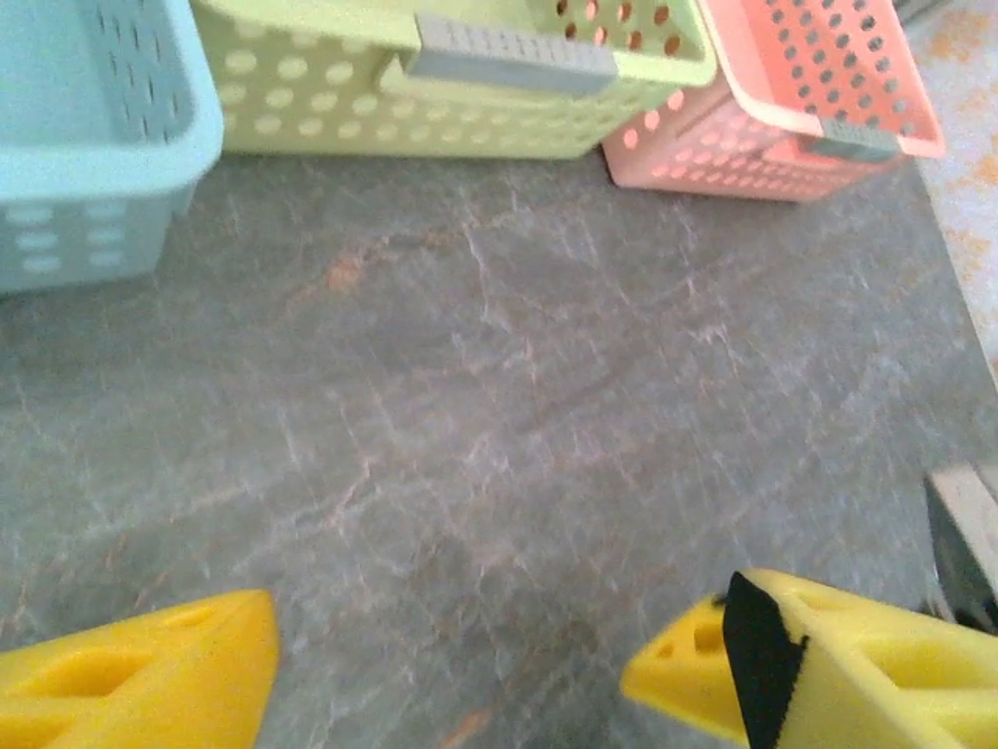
**Do I correct left or right to get aligned with the green basket @ column 468, row 94?**
left

**Given the gripper's current pointing direction, how far ahead of the fingertips is the pink basket @ column 780, row 117?**
220 mm

**how much do we shift the wrist sideways to center the fingers on the pink basket @ column 780, row 117**
right: 121 mm

